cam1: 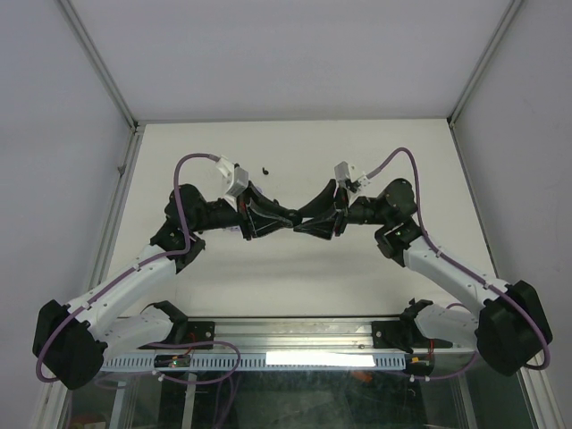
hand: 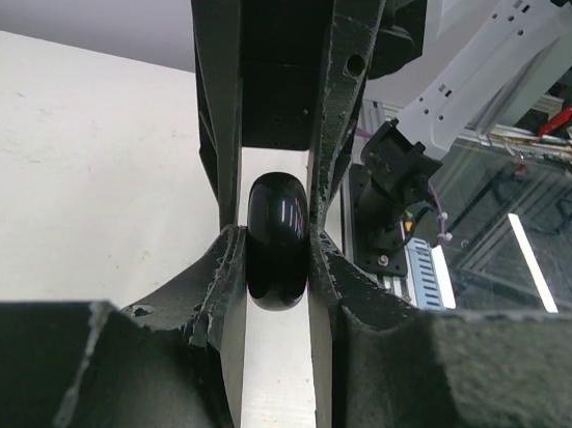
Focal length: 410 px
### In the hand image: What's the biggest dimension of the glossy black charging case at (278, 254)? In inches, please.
Roughly 2 inches

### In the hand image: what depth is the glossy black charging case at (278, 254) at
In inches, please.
Roughly 5 inches

